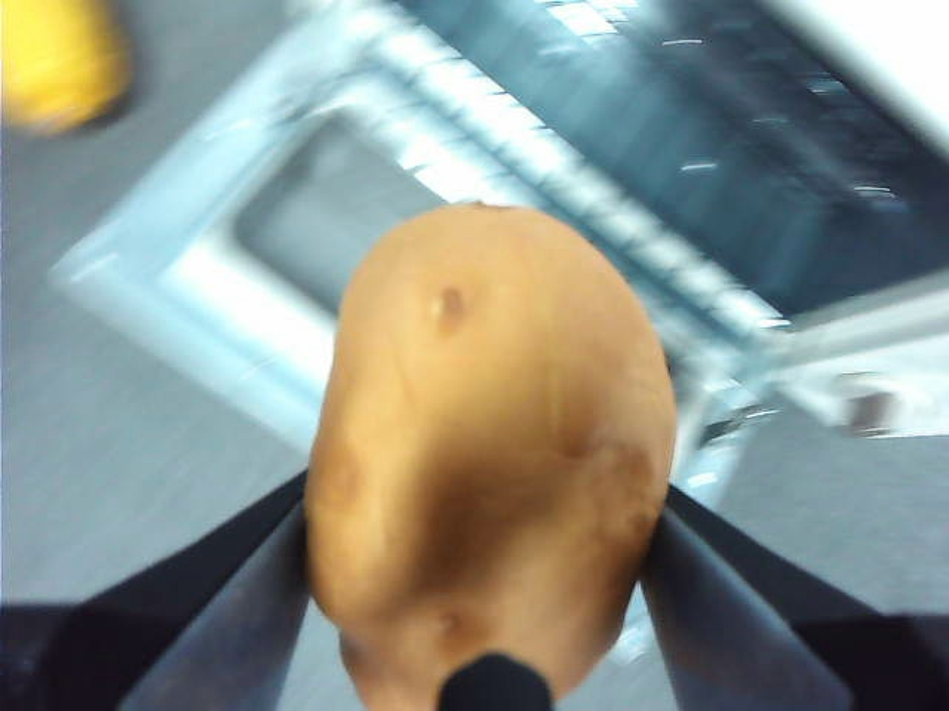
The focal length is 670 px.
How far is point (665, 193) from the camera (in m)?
0.345
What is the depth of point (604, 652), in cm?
10.5
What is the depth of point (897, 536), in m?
0.388
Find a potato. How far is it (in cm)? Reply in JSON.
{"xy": [490, 480], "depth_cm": 8.7}
